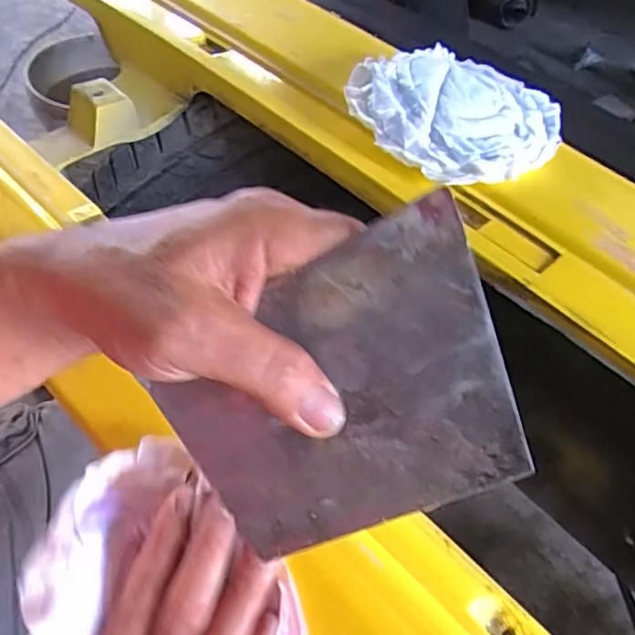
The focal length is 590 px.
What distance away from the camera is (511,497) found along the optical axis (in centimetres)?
101.4

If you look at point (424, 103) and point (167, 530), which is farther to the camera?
point (424, 103)

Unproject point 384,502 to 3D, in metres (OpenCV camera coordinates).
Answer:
(0.024, 0.067, 0.215)

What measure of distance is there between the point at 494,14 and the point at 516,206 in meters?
1.362

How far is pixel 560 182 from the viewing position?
0.513m

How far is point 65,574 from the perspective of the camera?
0.935 ft

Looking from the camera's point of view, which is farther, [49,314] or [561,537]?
[561,537]

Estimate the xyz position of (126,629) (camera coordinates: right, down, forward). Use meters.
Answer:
(-0.090, 0.147, 0.278)

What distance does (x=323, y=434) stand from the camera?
21.2 centimetres

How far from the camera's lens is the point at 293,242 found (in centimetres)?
20.8

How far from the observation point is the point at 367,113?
0.514m

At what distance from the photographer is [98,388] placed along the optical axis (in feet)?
1.138

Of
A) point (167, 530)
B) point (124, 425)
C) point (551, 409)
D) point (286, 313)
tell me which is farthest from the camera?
point (551, 409)

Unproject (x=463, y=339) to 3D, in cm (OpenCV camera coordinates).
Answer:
(4.9, 0.7, 19.7)

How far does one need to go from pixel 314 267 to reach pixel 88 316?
0.284 ft

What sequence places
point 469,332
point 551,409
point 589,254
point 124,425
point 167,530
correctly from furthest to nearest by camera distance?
point 551,409 > point 589,254 > point 124,425 > point 167,530 > point 469,332

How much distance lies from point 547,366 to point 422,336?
482mm

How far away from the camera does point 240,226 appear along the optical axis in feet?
0.674

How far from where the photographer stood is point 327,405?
0.209 m

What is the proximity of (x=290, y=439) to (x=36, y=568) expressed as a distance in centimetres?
15.7

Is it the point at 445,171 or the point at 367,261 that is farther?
the point at 445,171

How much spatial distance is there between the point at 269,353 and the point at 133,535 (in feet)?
0.557

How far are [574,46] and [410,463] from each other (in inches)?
110.34
